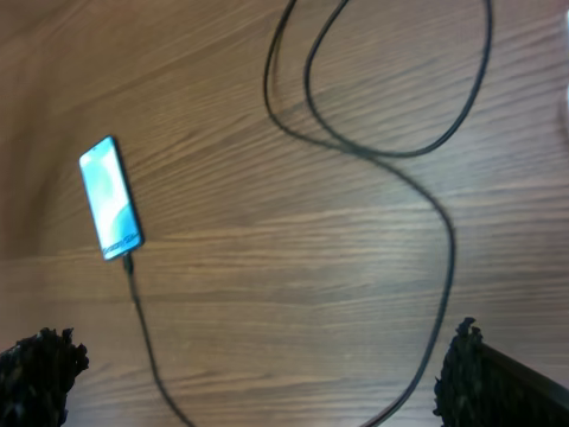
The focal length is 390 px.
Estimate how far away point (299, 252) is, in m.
0.397
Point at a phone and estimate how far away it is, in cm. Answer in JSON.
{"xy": [107, 190], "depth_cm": 52.0}
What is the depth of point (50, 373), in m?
0.084
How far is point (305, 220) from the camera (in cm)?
39.5
